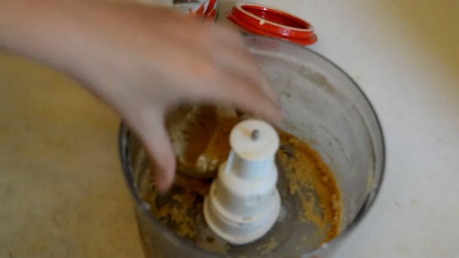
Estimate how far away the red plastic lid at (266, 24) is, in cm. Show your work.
Edge pixels: (226, 14), (316, 35)
Real size ≈ 8.3 cm
Size in pixels = √((316 - 226)² + (35 - 14)²) = 92 px
Focal length ≈ 520 px
Distance = focal length × real size / size in pixels = 520 × 8.3 / 92 = 46.9 cm
